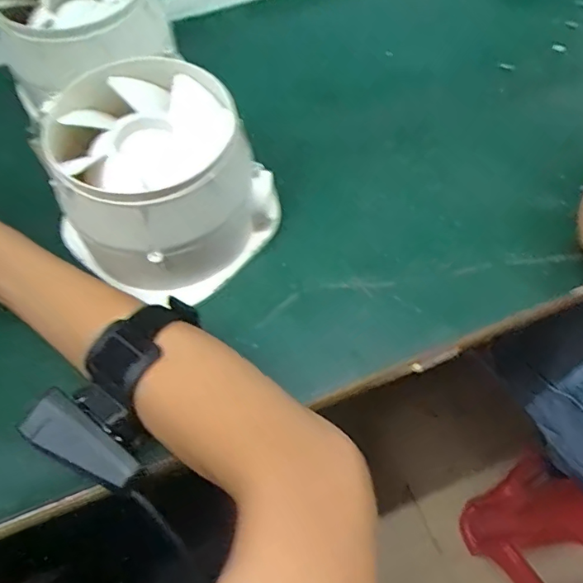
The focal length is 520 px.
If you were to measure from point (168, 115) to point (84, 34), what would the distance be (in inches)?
3.43

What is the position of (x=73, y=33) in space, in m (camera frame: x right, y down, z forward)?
(-0.152, -0.180, 0.365)

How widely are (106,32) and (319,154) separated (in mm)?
191

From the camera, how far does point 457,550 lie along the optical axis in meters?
0.968

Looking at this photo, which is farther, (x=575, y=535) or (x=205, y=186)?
(x=575, y=535)

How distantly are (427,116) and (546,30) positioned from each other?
15.1 cm

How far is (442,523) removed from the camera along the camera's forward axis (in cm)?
98.2

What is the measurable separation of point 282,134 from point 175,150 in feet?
0.332

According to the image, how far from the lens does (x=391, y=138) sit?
0.462 meters

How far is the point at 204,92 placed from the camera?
36.1cm

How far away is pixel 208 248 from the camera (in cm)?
33.8

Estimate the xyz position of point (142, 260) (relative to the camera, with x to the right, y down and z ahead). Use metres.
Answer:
(-0.093, -0.019, 0.327)

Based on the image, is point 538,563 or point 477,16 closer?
point 477,16

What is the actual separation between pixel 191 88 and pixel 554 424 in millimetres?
525

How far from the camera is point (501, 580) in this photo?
93.1 cm

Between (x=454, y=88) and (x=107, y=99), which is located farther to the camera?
(x=454, y=88)

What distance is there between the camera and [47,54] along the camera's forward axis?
1.338ft

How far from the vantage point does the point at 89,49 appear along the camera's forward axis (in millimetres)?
407

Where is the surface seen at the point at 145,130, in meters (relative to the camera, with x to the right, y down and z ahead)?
(-0.098, -0.108, 0.353)

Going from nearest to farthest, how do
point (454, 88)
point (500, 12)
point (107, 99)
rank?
point (107, 99) < point (454, 88) < point (500, 12)

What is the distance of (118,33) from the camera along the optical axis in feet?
1.291

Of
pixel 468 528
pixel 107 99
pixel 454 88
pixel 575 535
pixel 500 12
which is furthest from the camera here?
pixel 468 528

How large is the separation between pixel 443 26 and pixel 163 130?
31.8 centimetres
